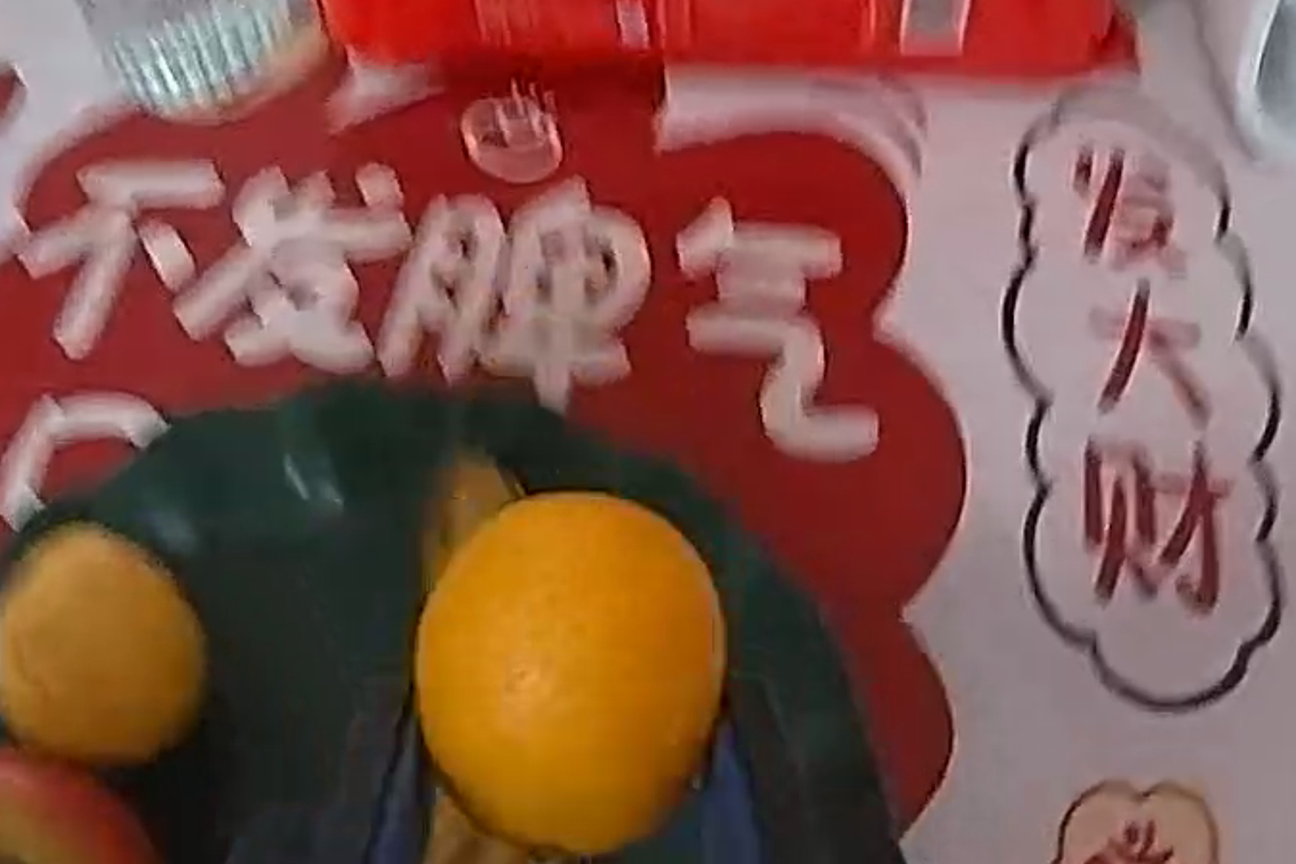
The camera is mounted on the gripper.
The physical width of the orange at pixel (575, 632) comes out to 3.0 cm.
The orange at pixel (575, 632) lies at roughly 10.8 cm from the camera.
